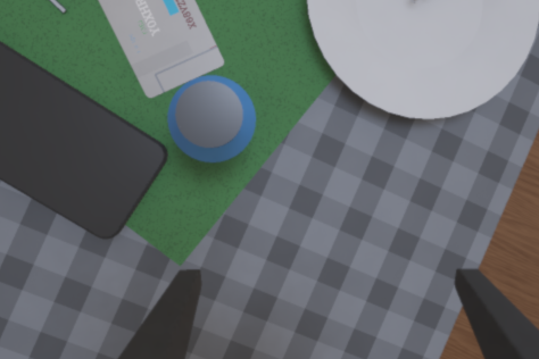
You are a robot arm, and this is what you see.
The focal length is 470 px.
From the wrist cam's point of view, where is the card at [155, 18] relative to the gripper's aim, horizontally and vertically? I need it in mm.
Left: 97 millimeters, up: 50 millimeters
The bottle at [212, 118] is the target. How far do I shift sideways and vertically to align? I need it in mm.
Left: 46 millimeters, up: 17 millimeters
Tell me the sideways offset of the phone at [39, 132] relative to the end effector. I need it in mm.
Left: 163 millimeters
How far do I shift left or right to line up with the plate at [437, 31]? I need it in mm.
Right: 88 millimeters
What vertical offset, in the gripper frame, lies between the plate at [437, 31] and the gripper's approach axis? I need it in mm.
Up: 40 millimeters
lateral delta fingertips to point [72, 292]
I need it in mm.
Left: 151 millimeters
gripper pushed 91 millimeters where it points... still short of the card at [155, 18]?
Yes
Distance from the jaw tips to the plate at [437, 31] along the approach axis? I need it in mm.
220 millimeters
